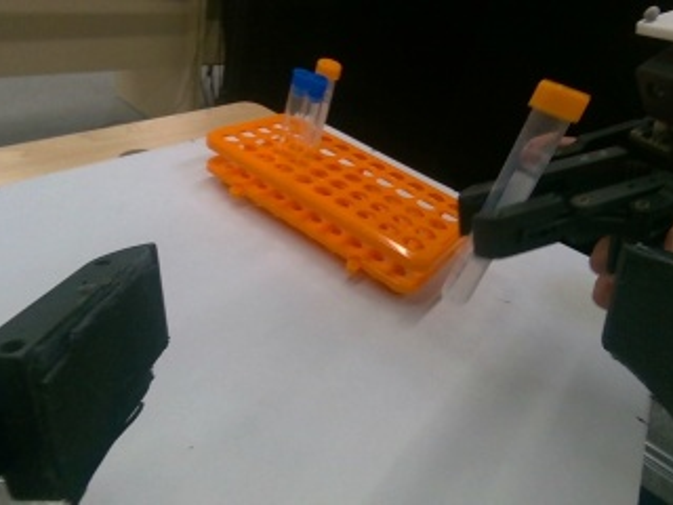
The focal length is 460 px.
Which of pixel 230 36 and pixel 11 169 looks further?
pixel 230 36

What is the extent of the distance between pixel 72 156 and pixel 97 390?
47.6 centimetres

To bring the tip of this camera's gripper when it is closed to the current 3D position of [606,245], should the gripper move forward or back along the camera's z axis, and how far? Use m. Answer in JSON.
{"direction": "forward", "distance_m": 0.094}

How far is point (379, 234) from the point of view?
0.353 m

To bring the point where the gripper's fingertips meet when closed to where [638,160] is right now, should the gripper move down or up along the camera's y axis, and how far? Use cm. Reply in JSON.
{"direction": "up", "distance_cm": 4.8}

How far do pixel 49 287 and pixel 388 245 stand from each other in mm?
236

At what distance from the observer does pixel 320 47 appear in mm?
1320

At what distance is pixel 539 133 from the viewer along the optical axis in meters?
0.163

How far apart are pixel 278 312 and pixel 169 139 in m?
0.316

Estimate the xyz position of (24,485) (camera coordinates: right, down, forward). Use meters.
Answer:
(-0.043, 0.032, 0.062)

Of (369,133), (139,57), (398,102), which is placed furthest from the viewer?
(139,57)

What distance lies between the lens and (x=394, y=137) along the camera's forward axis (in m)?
1.254

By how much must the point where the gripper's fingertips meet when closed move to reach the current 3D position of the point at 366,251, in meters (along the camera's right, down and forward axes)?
(0.015, -0.003, 0.264)

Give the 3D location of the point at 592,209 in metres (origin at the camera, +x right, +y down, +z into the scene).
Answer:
(0.110, -0.019, 0.195)

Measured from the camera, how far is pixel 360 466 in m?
0.251

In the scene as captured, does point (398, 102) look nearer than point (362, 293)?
No

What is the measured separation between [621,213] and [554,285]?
262 mm

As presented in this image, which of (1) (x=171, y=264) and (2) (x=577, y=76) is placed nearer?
(1) (x=171, y=264)

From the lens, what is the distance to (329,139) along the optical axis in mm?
478

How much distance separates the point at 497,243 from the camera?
0.661 feet

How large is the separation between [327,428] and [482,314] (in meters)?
0.179

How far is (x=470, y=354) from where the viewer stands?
0.339 m

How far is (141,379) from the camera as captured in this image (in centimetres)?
8.3

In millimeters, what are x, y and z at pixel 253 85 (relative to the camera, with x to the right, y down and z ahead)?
(-268, -540, 1472)

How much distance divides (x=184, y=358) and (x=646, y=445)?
317 mm

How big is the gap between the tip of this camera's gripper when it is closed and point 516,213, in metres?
0.110

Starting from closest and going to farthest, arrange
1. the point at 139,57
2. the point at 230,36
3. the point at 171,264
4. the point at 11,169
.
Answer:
the point at 171,264 < the point at 11,169 < the point at 230,36 < the point at 139,57
